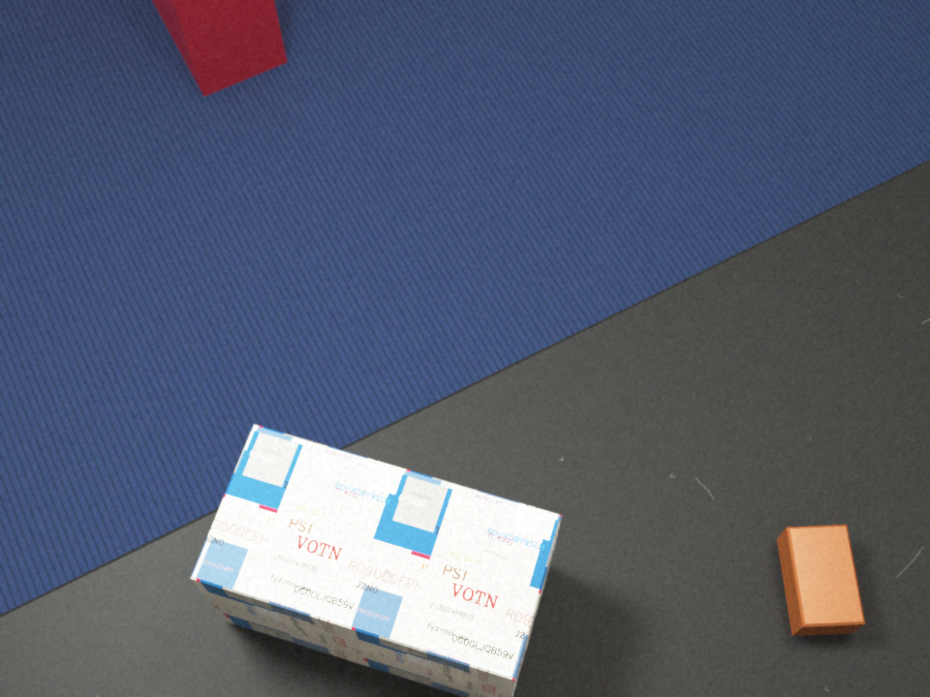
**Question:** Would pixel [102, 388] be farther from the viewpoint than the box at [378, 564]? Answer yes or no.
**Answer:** yes

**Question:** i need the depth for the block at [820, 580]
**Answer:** approx. 19.8 inches

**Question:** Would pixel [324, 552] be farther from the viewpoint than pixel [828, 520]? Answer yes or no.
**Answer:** no

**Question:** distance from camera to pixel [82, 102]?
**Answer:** approx. 62.5 inches

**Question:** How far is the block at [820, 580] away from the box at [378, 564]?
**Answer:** approx. 7.5 inches

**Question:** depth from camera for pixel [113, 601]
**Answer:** approx. 20.5 inches

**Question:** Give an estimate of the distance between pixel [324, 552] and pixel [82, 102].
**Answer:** approx. 50.7 inches

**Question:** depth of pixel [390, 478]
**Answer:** approx. 18.2 inches

